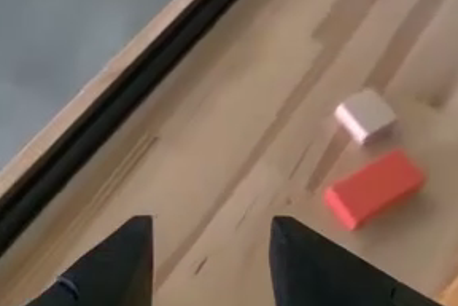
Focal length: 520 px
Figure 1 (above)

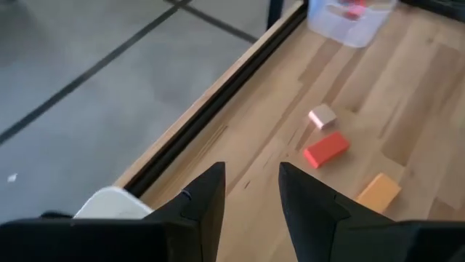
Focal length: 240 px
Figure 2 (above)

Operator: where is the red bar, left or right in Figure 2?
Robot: right
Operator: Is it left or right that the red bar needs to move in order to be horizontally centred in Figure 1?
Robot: left
